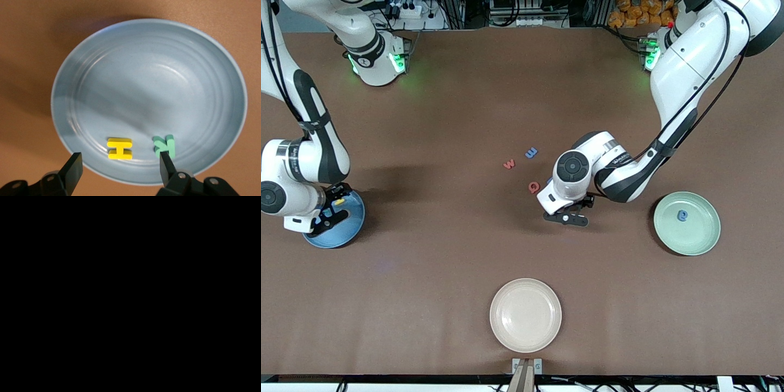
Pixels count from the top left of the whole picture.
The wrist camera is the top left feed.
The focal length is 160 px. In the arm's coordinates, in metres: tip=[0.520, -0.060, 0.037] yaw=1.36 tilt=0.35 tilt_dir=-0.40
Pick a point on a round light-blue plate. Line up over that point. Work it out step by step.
Round light-blue plate: pixel (212, 61)
Going straight down, the gripper lands at: (124, 135)
Error right in the image ≈ 0.083 m
Error up in the image ≈ 0.093 m
Image right, in the arm's axes = (cos(yaw), sin(yaw)) = (cos(1.36), sin(1.36)) = (0.209, 0.978)
Image up, in the arm's axes = (-sin(yaw), cos(yaw)) = (-0.978, 0.209)
Move = error right × image right + error up × image up = 0.083 × (0.209, 0.978) + 0.093 × (-0.978, 0.209) = (-0.074, 0.101) m
New position = tip + move = (0.520, -0.060) + (-0.074, 0.101) = (0.446, 0.041) m
Length of the move = √((-0.074)² + 0.101²) = 0.125 m
Already lined up (within 0.02 m)? 0.125 ≥ 0.02, so no
